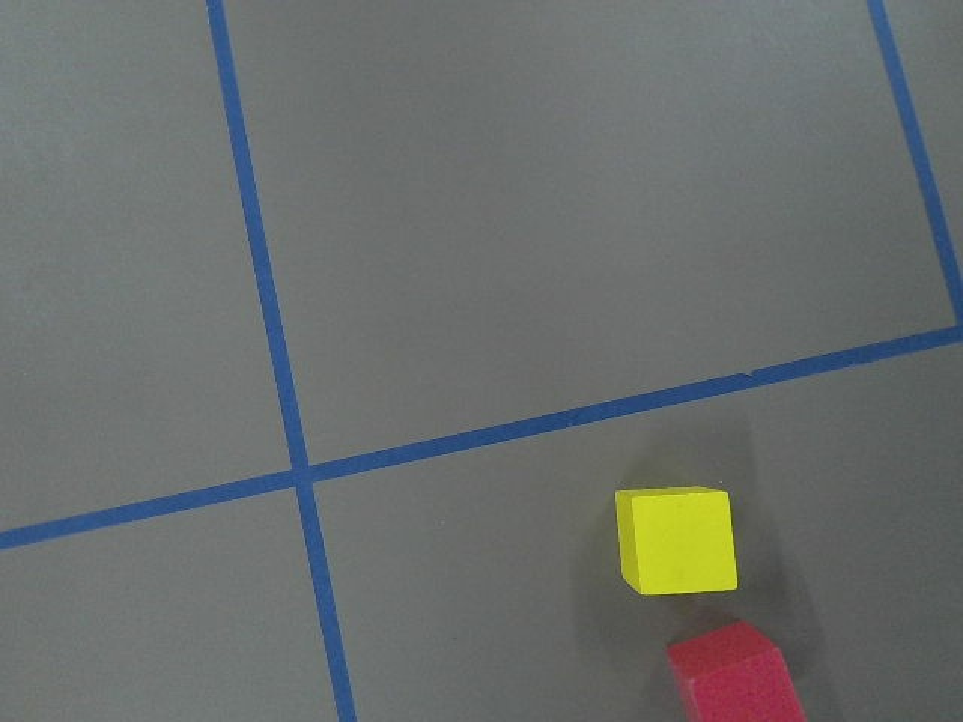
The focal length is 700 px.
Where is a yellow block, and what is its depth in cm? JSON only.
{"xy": [677, 548], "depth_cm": 35.2}
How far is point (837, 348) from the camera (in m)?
0.413
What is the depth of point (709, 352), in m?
0.414
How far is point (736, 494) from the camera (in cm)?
40.6
